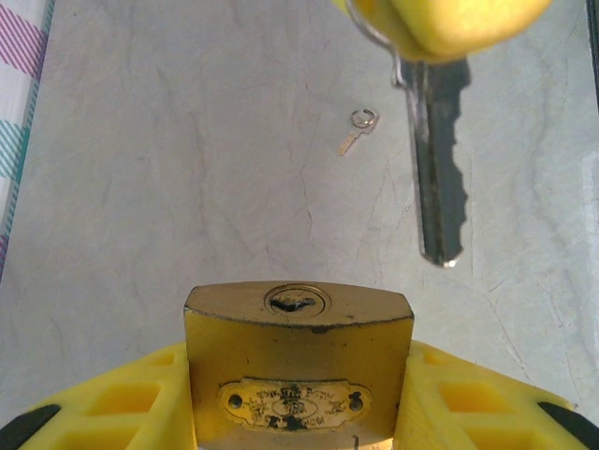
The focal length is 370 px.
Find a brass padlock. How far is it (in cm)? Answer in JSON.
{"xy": [298, 365], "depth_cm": 7.1}
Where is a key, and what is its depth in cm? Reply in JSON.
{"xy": [362, 119], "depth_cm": 35.6}
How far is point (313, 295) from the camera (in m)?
0.079
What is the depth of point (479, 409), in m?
0.065
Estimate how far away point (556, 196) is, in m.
0.282
